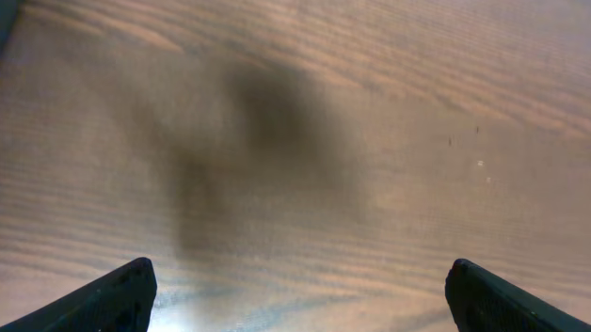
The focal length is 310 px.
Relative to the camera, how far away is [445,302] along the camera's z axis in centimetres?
25.8

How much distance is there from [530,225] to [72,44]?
1.425 feet

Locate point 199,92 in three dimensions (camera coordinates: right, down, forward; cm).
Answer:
(-7.7, -5.9, 24.7)

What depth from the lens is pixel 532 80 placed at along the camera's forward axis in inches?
13.33

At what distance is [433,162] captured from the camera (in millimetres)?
285

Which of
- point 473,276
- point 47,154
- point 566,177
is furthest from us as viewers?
point 566,177

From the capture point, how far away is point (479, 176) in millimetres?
294

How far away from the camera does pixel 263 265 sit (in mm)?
229

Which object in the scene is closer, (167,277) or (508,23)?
(167,277)

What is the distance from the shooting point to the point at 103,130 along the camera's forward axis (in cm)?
22.4

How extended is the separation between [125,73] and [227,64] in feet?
0.258

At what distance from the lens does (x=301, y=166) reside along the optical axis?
25.4 cm

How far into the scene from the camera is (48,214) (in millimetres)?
204

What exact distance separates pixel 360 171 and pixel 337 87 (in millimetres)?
79

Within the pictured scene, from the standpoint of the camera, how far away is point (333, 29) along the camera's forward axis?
29.1cm

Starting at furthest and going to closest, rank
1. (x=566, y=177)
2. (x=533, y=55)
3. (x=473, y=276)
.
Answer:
(x=533, y=55) > (x=566, y=177) > (x=473, y=276)

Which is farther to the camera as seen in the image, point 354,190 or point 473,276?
point 354,190

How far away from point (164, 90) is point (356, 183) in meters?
0.174

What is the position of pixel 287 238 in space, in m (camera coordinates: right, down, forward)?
(-0.006, 0.056, 0.238)

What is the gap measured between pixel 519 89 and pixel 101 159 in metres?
0.410

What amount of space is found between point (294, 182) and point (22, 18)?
0.238 metres

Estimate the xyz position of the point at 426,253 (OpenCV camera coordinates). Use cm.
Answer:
(11.4, 7.6, 26.3)

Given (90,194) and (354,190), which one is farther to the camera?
(354,190)
